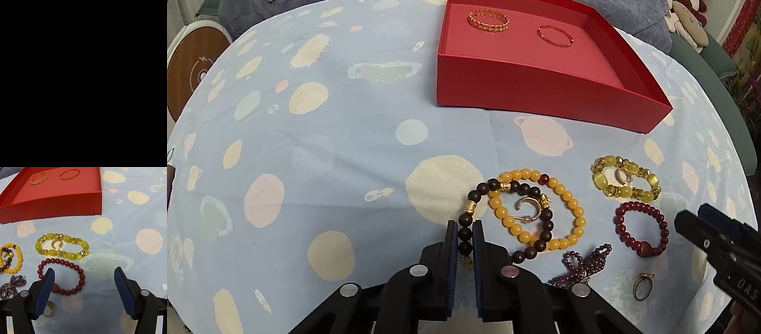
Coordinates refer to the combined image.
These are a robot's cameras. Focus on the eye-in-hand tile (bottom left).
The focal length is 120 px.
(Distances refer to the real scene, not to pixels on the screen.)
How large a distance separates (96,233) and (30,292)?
13.3 centimetres

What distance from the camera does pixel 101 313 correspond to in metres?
0.130

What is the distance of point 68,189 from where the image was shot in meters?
0.244

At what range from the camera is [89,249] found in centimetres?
17.1

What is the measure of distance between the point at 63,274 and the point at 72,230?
7.5 centimetres

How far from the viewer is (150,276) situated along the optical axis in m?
0.139

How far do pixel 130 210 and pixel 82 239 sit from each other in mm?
102

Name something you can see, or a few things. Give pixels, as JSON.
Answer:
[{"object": "crescent ring", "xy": [57, 244]}, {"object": "dark red bead bracelet", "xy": [70, 264]}, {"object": "yellow stone bracelet", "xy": [63, 255]}]

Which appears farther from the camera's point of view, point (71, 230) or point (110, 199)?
point (110, 199)

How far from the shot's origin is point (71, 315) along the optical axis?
0.134m

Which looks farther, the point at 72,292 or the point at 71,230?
the point at 71,230

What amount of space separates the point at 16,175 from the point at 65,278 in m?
0.324

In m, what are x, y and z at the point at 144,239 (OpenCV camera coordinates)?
(0.093, -0.016, 0.164)

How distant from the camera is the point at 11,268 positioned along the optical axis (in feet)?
0.576

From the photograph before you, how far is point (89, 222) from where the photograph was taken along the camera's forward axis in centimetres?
19.3

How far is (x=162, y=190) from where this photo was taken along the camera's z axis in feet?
0.680

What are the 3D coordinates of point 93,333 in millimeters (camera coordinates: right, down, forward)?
(12, 103, 120)

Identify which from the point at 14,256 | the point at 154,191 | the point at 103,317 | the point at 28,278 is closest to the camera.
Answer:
the point at 103,317
